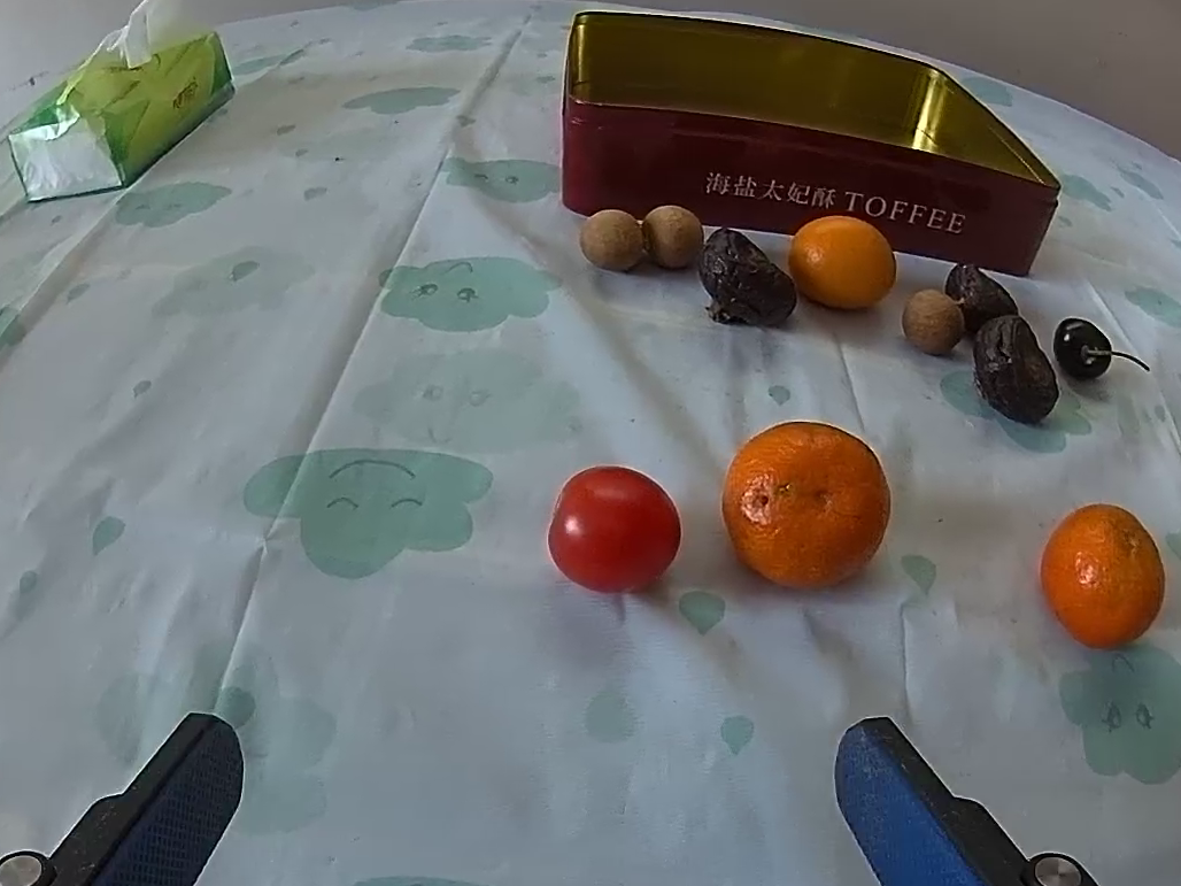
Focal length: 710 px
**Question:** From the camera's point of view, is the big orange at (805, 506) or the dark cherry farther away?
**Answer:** It's the dark cherry.

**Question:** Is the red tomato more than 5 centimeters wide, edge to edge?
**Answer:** No.

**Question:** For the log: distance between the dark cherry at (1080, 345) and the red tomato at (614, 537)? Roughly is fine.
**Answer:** Best guess: 22 centimeters.

